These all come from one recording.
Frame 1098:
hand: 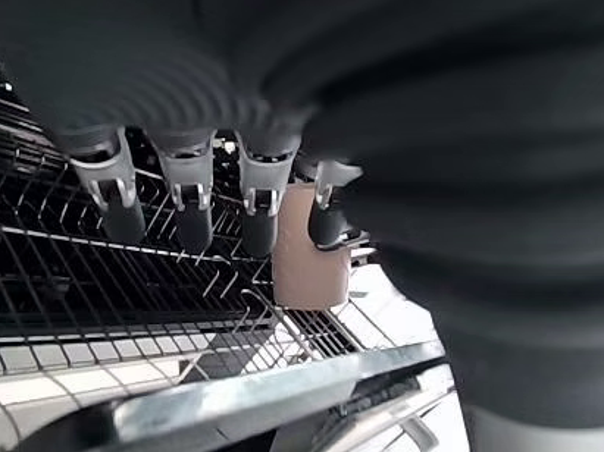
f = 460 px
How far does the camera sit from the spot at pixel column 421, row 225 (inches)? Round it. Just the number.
3
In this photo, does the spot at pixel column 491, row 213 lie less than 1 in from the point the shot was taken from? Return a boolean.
False
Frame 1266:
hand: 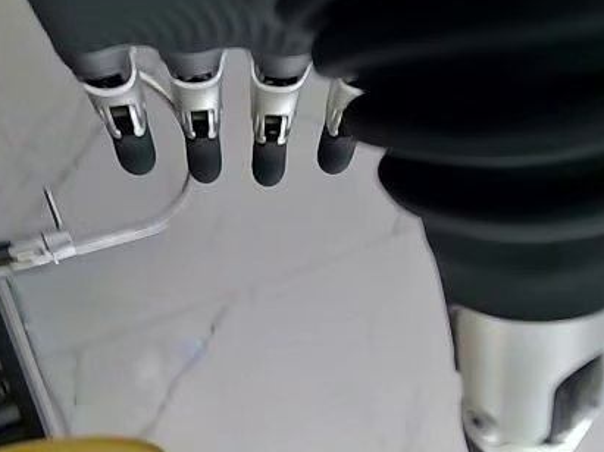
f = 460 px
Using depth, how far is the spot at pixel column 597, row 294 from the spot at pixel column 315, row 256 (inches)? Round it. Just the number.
30
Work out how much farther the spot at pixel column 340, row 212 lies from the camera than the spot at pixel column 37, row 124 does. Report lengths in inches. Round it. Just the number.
7
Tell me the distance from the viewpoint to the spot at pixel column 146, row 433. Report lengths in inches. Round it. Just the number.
27
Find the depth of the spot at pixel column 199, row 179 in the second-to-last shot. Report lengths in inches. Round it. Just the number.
6
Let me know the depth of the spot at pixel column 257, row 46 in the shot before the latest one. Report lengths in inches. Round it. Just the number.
3
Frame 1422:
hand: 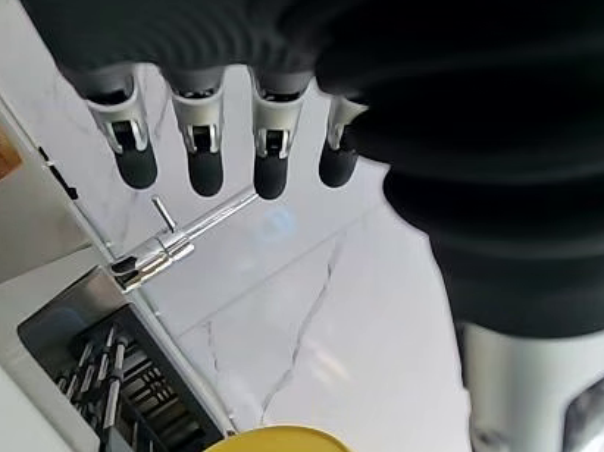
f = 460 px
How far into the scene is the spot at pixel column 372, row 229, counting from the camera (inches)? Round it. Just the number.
31
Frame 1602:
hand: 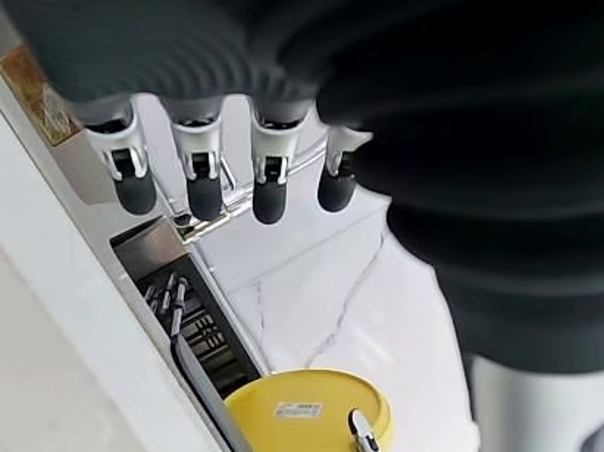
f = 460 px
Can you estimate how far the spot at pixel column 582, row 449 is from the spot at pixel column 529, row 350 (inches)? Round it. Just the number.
1
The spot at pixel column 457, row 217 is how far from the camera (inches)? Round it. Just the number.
3
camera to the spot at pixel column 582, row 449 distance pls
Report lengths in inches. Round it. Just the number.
3
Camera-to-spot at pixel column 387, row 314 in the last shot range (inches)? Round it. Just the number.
32
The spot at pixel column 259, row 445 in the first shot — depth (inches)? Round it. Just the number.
6
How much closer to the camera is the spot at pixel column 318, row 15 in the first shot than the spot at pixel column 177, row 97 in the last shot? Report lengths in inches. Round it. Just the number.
1
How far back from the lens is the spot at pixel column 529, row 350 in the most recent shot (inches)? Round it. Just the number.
3
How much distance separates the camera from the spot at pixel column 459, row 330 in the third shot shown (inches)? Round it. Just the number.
4
